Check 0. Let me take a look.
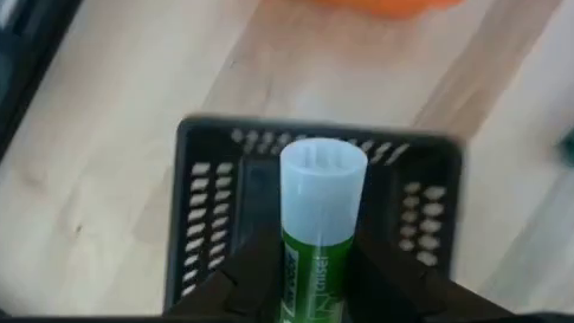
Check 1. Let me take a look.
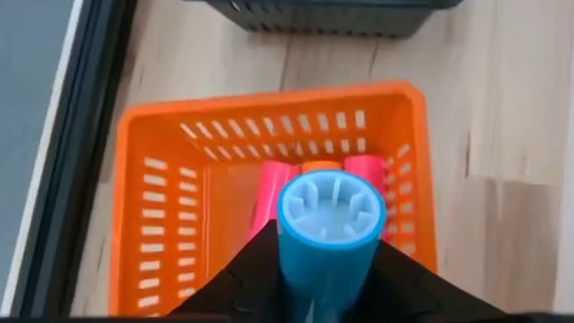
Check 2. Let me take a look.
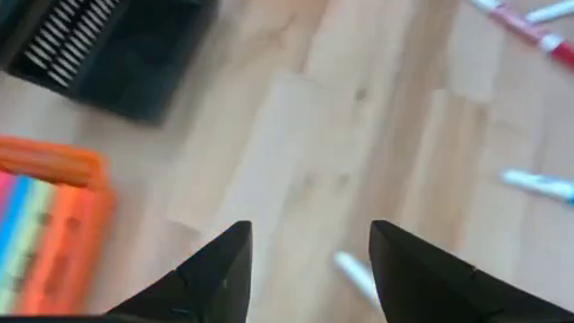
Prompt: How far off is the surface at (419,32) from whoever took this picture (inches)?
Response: 13.4 inches.

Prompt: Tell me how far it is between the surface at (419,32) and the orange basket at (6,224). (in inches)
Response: 14.0 inches.

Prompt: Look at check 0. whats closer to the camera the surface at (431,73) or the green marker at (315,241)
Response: The green marker at (315,241).

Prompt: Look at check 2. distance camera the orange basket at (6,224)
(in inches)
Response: 10.1 inches.

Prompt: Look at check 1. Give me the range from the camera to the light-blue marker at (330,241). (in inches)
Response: 2.4 inches.

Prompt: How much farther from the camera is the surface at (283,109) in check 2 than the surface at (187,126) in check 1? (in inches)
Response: 6.3 inches.

